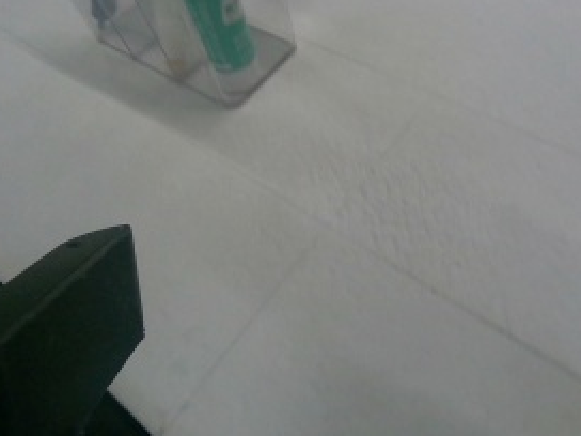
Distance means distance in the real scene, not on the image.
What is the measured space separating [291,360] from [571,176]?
14.7 centimetres

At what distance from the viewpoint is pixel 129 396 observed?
191 mm

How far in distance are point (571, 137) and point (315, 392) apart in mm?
164

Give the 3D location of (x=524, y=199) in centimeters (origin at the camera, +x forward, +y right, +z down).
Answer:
(19.8, 10.4, -0.8)

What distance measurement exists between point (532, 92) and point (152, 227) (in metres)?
0.200

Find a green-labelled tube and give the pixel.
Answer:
(214, 16)

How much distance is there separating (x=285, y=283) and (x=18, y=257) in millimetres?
135

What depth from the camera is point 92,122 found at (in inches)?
10.70

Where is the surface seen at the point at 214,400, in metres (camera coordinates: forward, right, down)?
(0.184, -0.029, 0.071)

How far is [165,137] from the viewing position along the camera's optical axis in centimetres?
25.6

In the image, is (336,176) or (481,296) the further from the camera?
(336,176)

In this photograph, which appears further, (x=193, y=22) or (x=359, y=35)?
(x=359, y=35)

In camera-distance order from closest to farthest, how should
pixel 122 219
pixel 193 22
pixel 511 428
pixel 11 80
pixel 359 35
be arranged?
pixel 511 428
pixel 193 22
pixel 122 219
pixel 359 35
pixel 11 80

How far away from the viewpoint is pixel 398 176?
0.708ft

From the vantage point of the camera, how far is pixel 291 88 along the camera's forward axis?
25.6cm

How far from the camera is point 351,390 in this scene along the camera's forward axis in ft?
0.574

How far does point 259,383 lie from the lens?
18.3cm

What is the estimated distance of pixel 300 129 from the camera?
241mm
